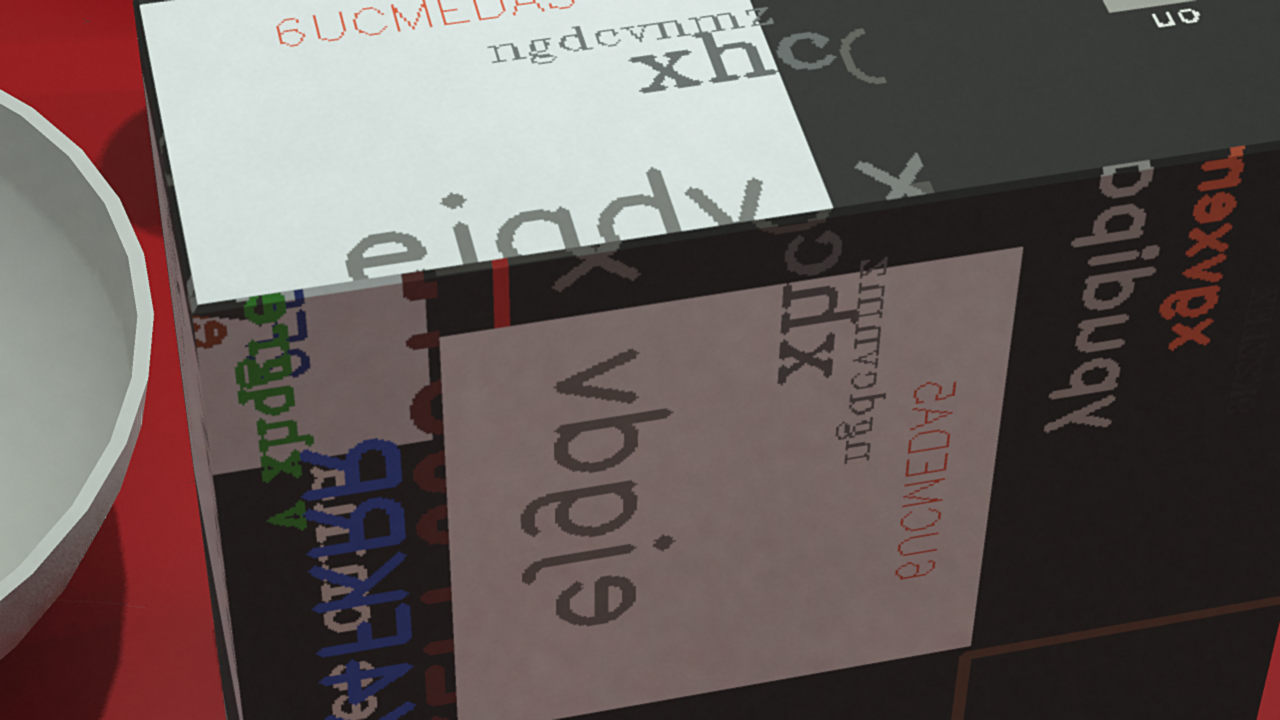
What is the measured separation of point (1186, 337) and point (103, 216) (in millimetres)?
260

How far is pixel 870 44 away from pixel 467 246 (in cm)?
6.4

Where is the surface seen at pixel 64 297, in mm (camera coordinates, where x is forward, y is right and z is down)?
(635, -114, -12)

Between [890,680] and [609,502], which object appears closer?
[609,502]

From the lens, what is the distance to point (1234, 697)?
490 mm

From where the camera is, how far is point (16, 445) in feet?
2.081

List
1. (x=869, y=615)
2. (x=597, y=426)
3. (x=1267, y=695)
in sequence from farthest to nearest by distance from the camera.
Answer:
(x=1267, y=695) → (x=869, y=615) → (x=597, y=426)

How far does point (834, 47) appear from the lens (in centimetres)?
41.9

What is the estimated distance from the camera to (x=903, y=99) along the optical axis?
1.351ft

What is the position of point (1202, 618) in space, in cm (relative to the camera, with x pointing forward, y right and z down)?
(47.4, 8.3, 3.8)

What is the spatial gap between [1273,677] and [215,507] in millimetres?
272

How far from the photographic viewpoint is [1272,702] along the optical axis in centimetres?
61.2

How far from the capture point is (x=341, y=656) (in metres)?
0.435

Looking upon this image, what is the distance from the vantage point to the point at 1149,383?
0.434 meters

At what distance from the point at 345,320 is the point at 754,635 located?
3.61 inches

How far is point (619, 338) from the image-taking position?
404mm

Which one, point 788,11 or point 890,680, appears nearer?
point 788,11

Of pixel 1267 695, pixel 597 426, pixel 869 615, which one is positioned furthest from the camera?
pixel 1267 695

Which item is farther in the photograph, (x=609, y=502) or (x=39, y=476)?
(x=39, y=476)

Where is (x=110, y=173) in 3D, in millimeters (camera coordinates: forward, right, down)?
(713, -117, -41)

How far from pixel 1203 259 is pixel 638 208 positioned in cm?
7.7

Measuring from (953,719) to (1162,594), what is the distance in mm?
37

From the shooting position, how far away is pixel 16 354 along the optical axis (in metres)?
0.643
